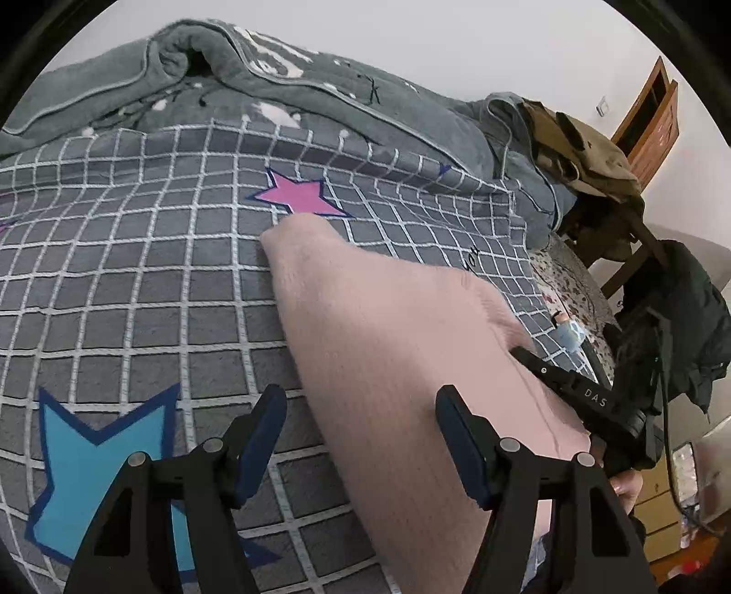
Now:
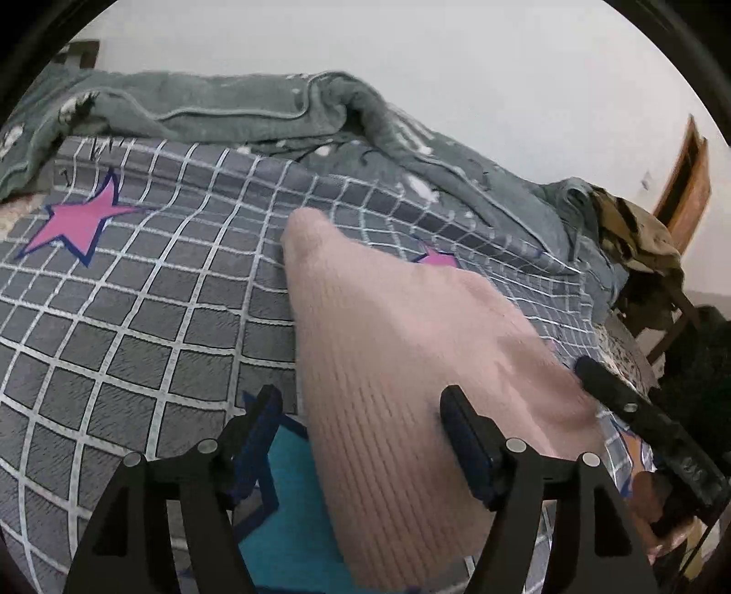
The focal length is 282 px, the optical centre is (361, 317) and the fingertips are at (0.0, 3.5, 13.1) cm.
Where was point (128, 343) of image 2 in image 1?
out of view
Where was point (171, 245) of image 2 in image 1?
[17, 255]
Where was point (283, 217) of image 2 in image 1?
[124, 186]
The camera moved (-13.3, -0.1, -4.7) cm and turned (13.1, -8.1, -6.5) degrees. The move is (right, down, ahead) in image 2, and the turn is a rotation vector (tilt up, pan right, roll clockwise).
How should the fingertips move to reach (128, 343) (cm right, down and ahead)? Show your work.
Same point in image 1: out of view, so can't triangulate
Depth ≈ 13.0 cm
Right of the camera ≈ -14.5 cm
Down from the camera ≈ 1.6 cm
Offset = (right, down, depth) − fingertips = (-14.5, 1.6, 13.0) − (0.0, 3.5, 13.1) = (-14.5, -1.9, -0.1) cm
Between the fingers? no
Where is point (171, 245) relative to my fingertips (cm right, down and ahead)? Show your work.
Same point in image 1: (17, 255)
Lens distortion: too large to triangulate
Depth ≈ 20.5 cm
Right of the camera ≈ -17.1 cm
Down from the camera ≈ -6.5 cm
Offset = (right, down, depth) − fingertips = (-17.1, -6.5, 20.5) − (0.0, 3.5, 13.1) = (-17.1, -10.0, 7.4) cm
Between the fingers? no
